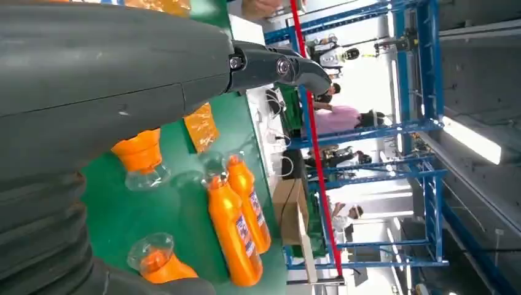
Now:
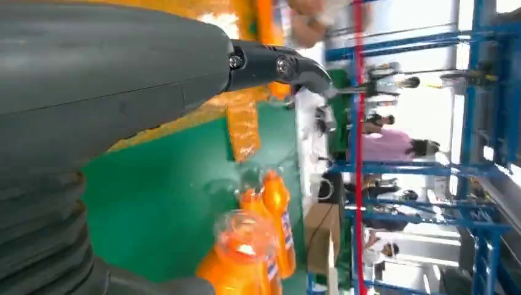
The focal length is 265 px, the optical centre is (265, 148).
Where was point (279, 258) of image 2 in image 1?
[254, 236]
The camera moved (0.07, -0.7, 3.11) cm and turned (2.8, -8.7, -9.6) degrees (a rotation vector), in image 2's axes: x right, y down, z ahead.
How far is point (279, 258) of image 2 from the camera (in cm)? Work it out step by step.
In image 1: (254, 236)
Lens distortion: small
Without the rotation = (254, 236) rotated by (-2.8, 8.7, 9.6) degrees = (278, 251)
Disparity in y = 251 - 258 = -7 px, too small to triangulate
Depth: about 60.4 cm
